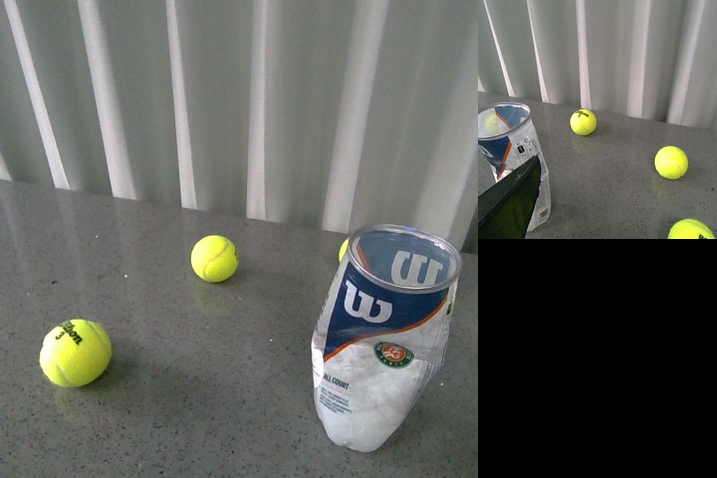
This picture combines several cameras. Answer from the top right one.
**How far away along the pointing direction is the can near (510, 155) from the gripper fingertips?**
About 0.123 m.

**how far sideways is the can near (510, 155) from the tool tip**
Roughly 0.129 m left.

